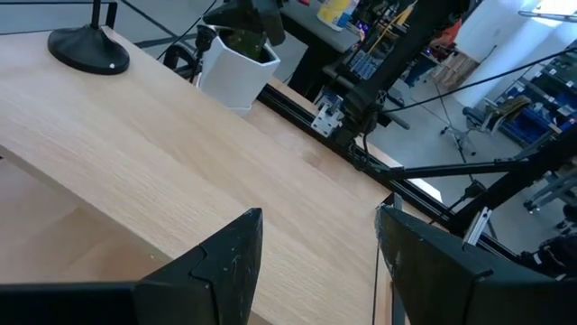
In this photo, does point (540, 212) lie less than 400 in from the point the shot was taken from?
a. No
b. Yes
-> b
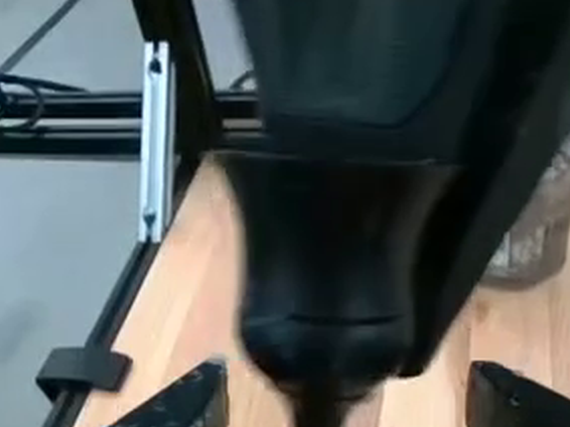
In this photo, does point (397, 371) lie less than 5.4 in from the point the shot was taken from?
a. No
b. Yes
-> b
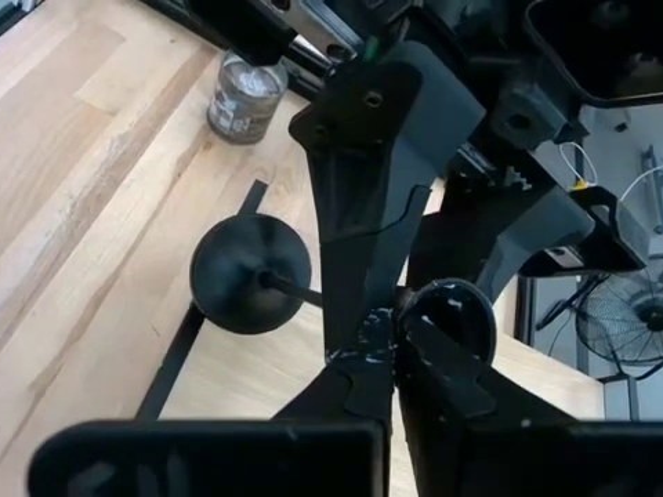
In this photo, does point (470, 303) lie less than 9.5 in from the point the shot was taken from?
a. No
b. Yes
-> b
